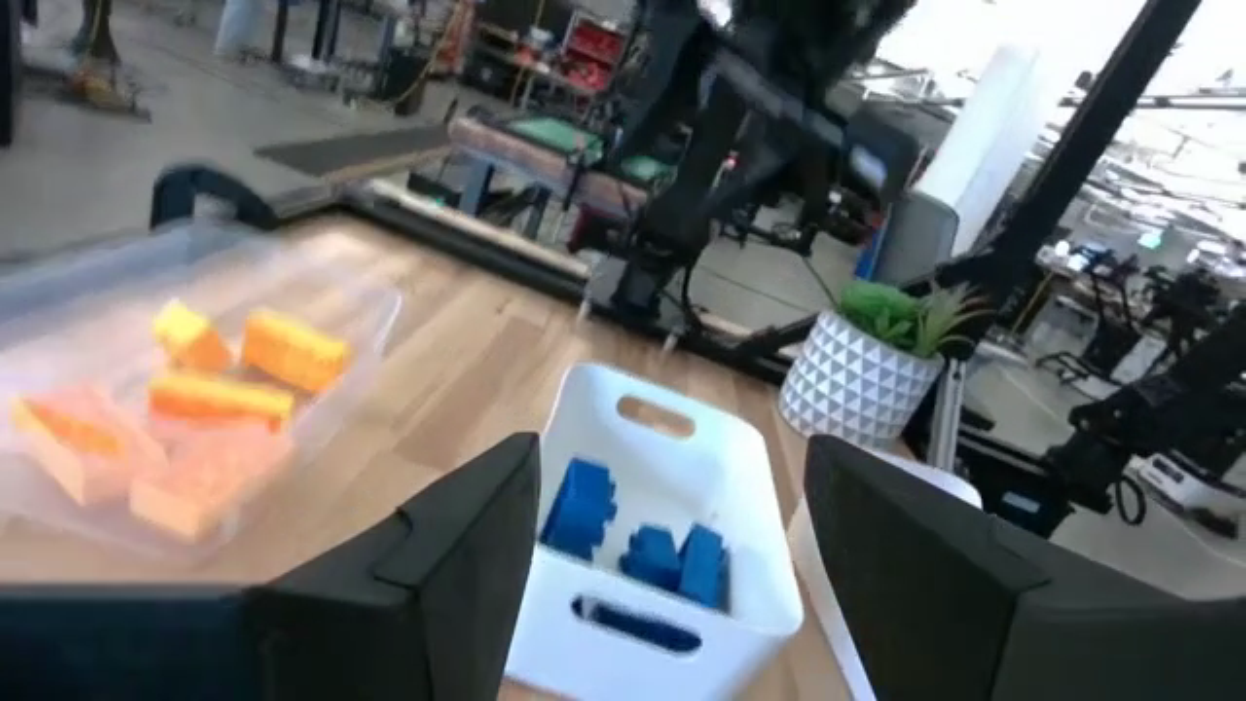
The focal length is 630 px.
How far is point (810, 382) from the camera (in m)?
0.65
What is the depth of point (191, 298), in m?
0.41
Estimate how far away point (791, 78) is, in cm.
33.8
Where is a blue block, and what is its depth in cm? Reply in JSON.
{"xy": [703, 555], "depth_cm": 35.6}
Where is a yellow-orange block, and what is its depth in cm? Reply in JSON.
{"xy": [293, 351], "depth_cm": 40.4}
